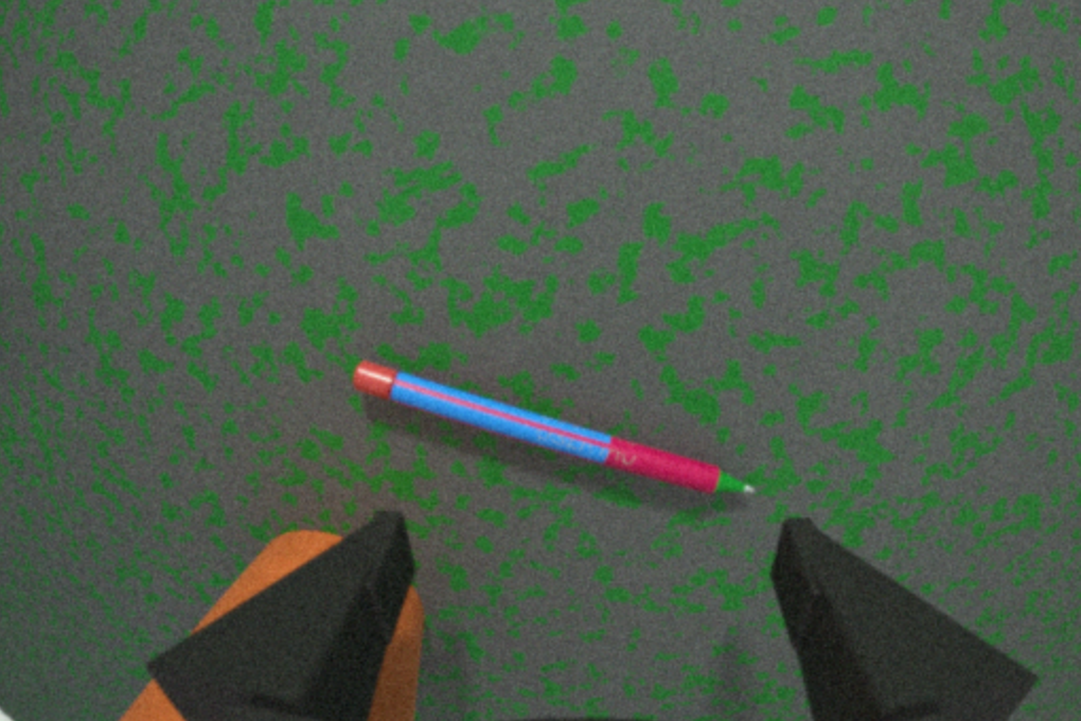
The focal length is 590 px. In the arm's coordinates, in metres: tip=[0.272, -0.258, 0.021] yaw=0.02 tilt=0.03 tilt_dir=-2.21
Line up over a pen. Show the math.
Pen: at (541, 431)
Going straight down, the gripper lands at: (596, 456)
Error right in the picture ≈ -0.013 m
Error up in the picture ≈ 0.011 m
Picture right, in the arm's axes = (cos(yaw), sin(yaw)) = (cos(0.02), sin(0.02)) = (1.000, 0.020)
Picture up, in the arm's axes = (-sin(yaw), cos(yaw)) = (-0.020, 1.000)
Move = error right * picture right + error up * picture up = -0.013 * (1.000, 0.020) + 0.011 * (-0.020, 1.000) = (-0.013, 0.011) m
Goal = tip + move = (0.272, -0.258) + (-0.013, 0.011) = (0.259, -0.247) m
Length of the move = sqrt((-0.013)^2 + 0.011^2) = 0.017 m
Lined up already (within 0.02 m)? 0.017 < 0.02, so yes
